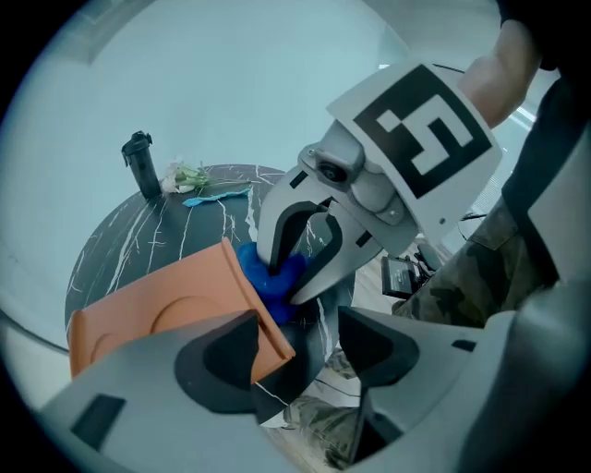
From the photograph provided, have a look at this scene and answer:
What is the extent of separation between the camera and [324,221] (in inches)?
12.53

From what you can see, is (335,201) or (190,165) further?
(190,165)

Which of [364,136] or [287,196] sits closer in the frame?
[364,136]

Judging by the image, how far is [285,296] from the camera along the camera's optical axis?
0.132m

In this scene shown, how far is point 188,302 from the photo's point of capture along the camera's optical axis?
0.102 meters

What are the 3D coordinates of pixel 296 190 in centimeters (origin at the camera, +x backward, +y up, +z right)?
(-11.8, 4.1, -0.1)

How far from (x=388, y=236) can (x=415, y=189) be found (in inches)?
1.95

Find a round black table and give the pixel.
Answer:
[129,244]

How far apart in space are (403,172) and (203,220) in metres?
0.348

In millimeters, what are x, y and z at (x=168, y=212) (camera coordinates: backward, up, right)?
(-288, 68, -342)

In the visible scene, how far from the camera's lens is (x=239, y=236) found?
0.257 m

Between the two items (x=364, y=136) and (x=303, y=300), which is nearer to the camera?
(x=364, y=136)

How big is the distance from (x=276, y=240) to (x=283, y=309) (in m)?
0.073

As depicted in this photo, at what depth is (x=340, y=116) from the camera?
0.071 metres

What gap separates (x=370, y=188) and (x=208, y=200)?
0.386 metres

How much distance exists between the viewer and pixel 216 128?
0.731 meters

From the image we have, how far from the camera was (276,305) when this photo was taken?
0.133 m

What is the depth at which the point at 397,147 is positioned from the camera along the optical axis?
6.3 centimetres

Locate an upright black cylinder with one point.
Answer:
(141,165)
